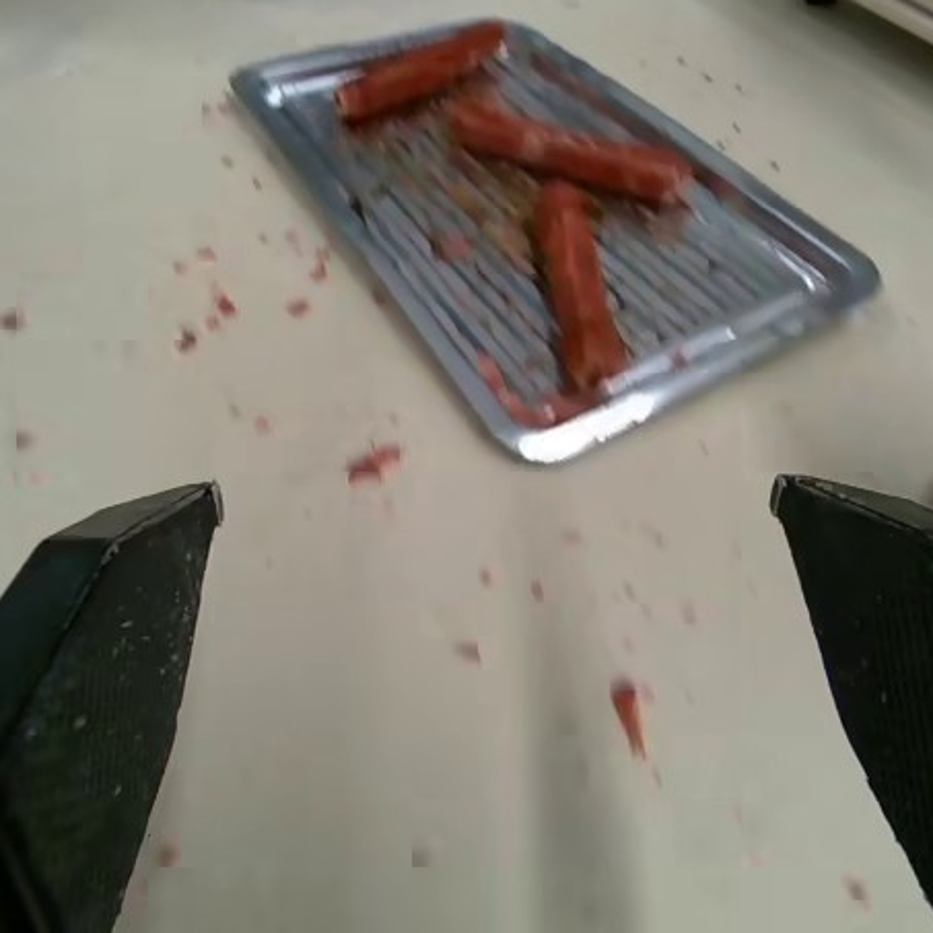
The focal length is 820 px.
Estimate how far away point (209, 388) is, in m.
0.239
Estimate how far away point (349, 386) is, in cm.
24.2
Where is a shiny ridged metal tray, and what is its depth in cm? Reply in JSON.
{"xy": [721, 279], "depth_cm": 27.2}
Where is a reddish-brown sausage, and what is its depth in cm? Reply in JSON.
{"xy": [594, 355], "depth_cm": 23.5}
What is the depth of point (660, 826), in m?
0.163
